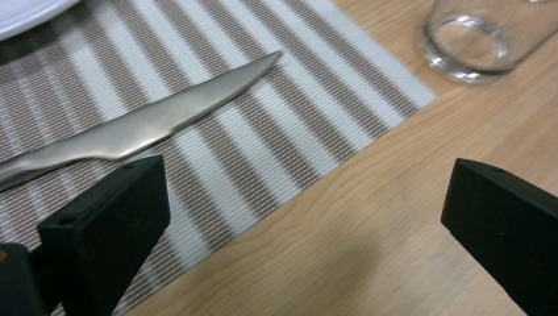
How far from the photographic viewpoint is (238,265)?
11.5 centimetres

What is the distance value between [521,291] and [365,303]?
0.058m

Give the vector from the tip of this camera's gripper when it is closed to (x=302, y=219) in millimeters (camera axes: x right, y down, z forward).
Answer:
(0, 19, 11)

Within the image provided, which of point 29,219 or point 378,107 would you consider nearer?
point 29,219

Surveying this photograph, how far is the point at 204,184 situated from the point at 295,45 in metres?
0.097

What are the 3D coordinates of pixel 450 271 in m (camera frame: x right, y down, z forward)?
(0.072, 0.047, 0.118)

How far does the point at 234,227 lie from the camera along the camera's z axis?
0.122m

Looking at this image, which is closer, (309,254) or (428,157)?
(309,254)

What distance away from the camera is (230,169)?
0.436ft

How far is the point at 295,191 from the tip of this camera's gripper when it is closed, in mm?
18

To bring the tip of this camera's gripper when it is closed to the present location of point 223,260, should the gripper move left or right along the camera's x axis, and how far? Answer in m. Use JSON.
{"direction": "left", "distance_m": 0.032}

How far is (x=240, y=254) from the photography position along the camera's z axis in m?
0.117

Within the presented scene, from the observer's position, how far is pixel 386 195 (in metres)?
0.131

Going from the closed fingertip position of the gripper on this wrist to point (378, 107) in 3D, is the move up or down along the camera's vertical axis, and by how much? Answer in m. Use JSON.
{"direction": "up", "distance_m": 0.035}

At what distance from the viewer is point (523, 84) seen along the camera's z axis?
6.47 inches

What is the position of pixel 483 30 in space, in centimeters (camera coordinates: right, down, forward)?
(12.7, -7.9, 17.6)

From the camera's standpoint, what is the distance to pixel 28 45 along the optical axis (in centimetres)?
15.7

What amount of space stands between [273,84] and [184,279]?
0.103 metres

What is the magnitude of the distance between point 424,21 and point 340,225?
5.10 inches

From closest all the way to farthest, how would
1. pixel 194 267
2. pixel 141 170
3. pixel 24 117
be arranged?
pixel 141 170
pixel 194 267
pixel 24 117

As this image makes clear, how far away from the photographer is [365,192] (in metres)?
0.131

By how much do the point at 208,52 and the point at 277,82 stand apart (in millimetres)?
44

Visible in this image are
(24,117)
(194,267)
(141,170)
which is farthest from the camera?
(24,117)

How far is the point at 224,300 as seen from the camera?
0.110 metres

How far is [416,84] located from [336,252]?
10.5cm

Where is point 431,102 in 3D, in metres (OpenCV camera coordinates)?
(0.083, -0.031, 0.156)
